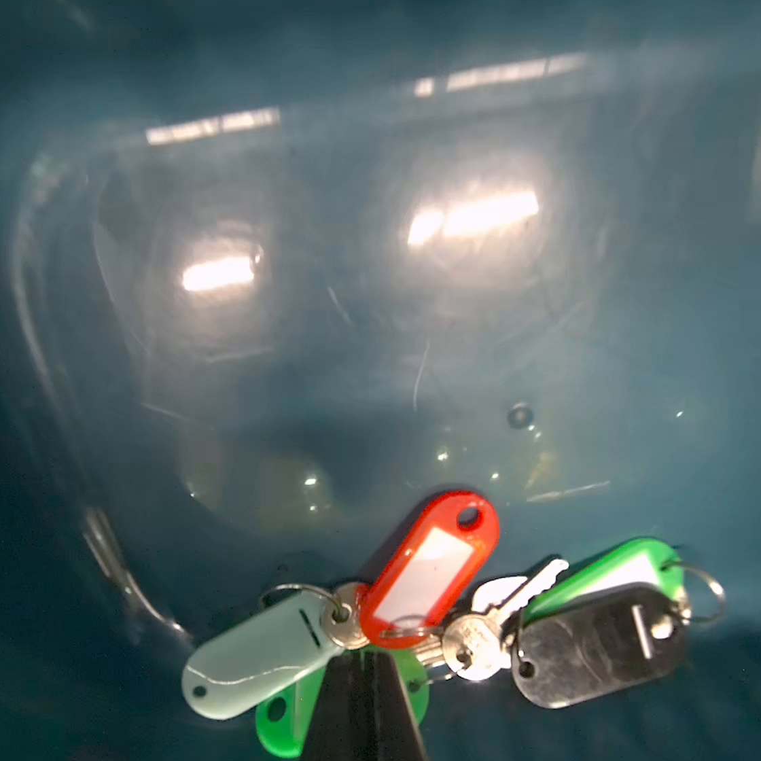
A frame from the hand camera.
Would denying that the red-tagged key at pixel [452, 538] is to the right of the black-tag key at pixel [611, 643] be a mistake?
no
Always grabbing the rightmost remaining item in view, which of the black-tag key at pixel [611, 643] or the red-tagged key at pixel [452, 538] gets picked second?
the red-tagged key
